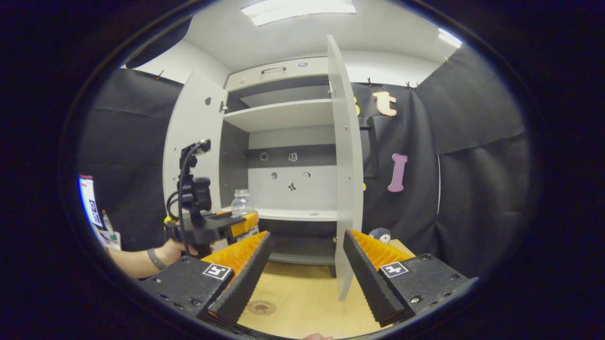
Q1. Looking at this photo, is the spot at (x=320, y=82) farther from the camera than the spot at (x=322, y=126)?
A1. nope

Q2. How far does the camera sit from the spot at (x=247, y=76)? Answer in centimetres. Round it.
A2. The camera is separated from the spot at (x=247, y=76) by 52 centimeters.

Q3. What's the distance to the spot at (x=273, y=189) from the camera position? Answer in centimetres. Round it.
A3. The depth of the spot at (x=273, y=189) is 80 centimeters.

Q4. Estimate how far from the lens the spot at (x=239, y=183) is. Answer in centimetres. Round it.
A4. In camera coordinates, the spot at (x=239, y=183) has a depth of 73 centimeters.

